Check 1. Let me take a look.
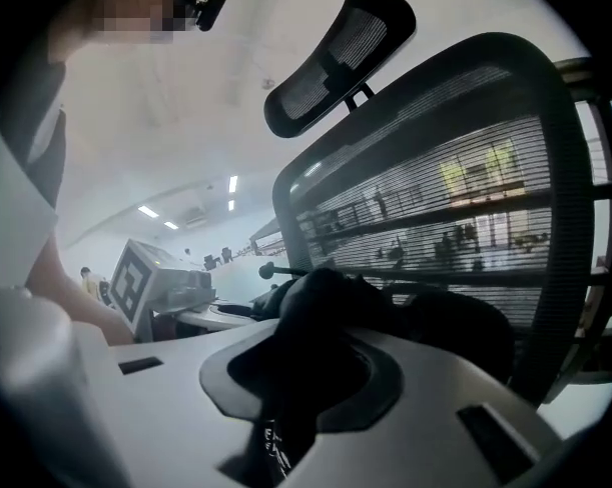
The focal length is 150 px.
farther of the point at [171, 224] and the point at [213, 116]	the point at [171, 224]
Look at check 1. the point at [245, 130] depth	2.53 metres
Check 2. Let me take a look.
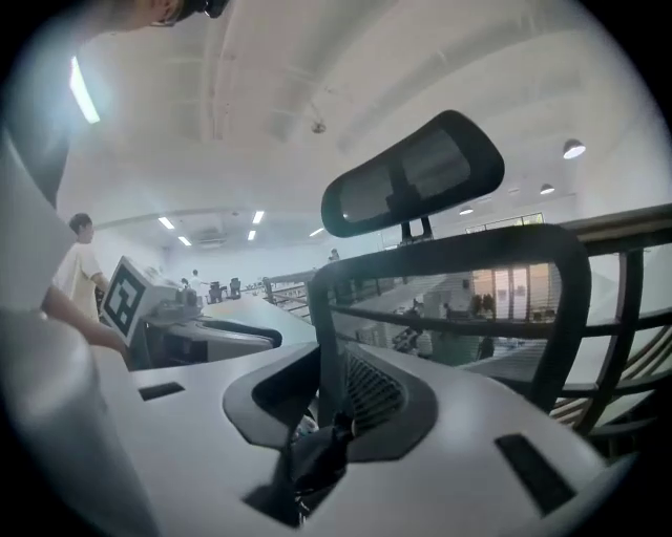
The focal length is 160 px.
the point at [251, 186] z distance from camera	2.48 metres
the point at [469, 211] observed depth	4.63 metres
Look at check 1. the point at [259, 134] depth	2.70 metres
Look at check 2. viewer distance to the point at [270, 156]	2.61 metres
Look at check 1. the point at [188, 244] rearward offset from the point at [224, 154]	3.40 metres
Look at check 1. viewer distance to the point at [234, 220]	6.93 metres
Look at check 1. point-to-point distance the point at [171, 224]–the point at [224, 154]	4.83 metres
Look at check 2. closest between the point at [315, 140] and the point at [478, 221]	the point at [315, 140]
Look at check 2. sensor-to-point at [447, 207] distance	0.23 metres
